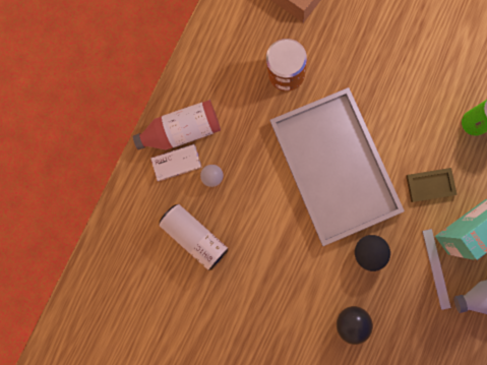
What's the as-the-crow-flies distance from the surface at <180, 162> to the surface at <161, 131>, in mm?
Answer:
76
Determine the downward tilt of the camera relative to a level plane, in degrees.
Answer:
83
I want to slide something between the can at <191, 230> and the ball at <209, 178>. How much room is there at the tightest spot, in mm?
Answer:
60
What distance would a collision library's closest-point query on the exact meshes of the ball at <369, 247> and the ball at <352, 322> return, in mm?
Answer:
67
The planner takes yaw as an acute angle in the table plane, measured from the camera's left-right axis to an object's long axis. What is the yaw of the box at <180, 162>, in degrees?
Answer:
17
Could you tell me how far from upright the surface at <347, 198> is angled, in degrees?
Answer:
90
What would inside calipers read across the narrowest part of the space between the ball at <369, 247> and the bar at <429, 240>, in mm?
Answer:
77
